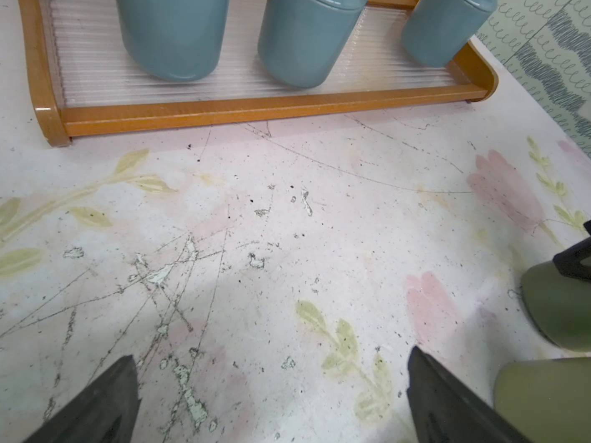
In which lateral direction, left or right, does the sage green canister at (170, 3) sit relative to the gripper?
left
What is the depth gap between the gripper fingertips and the sage green canister at (170, 3), along the approach direction only? [millimeters] Number only.
145
Looking at the wrist feed, should the fingers be moved up or down to point at the sage green canister at (170, 3)?
up
